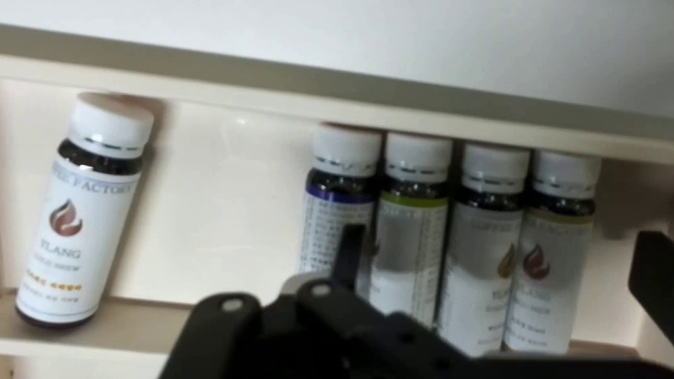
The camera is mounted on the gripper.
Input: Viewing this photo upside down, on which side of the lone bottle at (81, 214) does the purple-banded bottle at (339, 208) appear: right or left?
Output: left
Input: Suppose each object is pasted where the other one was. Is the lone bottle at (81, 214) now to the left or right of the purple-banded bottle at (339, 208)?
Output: right
